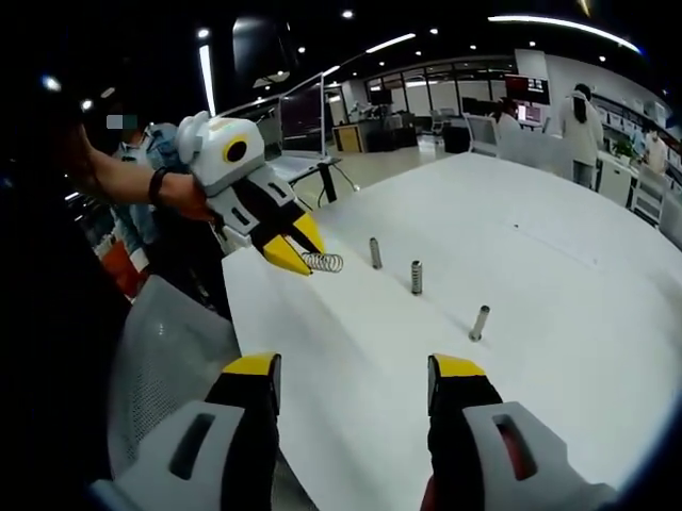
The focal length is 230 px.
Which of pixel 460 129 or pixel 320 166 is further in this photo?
pixel 460 129

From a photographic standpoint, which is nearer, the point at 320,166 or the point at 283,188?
the point at 283,188

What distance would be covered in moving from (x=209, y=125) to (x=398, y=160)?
4.19 metres

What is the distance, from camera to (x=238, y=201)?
7.87 inches

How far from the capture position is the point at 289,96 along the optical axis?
0.58 metres

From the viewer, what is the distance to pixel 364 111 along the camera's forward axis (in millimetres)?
4665

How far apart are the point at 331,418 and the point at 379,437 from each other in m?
0.06

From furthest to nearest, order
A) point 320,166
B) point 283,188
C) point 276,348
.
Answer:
point 320,166
point 276,348
point 283,188

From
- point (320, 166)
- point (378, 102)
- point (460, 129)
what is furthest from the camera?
point (378, 102)

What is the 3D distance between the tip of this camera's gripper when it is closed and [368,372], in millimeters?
143

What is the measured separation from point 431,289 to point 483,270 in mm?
102

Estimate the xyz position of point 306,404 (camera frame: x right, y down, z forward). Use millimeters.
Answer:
(-51, 170, 225)

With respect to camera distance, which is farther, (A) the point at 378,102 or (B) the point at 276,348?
(A) the point at 378,102

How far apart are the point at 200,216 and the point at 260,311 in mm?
200

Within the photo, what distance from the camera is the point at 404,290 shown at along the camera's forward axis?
1.116 feet

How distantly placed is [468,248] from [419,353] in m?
0.23

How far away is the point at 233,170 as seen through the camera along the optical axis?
187 millimetres

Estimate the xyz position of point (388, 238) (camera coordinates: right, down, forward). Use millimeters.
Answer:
(80, -44, 463)

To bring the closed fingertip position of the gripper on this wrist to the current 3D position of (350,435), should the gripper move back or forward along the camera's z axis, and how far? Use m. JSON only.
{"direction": "forward", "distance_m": 0.060}

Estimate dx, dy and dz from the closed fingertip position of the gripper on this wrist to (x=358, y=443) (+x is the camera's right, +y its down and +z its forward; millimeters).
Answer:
(5, 129, 52)

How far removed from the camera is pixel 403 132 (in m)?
4.53

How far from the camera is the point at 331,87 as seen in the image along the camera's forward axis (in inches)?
188.73

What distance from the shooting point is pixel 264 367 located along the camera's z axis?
3.40 inches

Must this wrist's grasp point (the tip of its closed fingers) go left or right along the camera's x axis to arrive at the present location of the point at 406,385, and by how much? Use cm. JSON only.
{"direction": "right", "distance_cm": 6.0}

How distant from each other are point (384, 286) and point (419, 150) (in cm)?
486.5

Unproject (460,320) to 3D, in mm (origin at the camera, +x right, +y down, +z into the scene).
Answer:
(150, 82, 271)

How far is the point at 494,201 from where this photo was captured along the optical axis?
0.51 meters
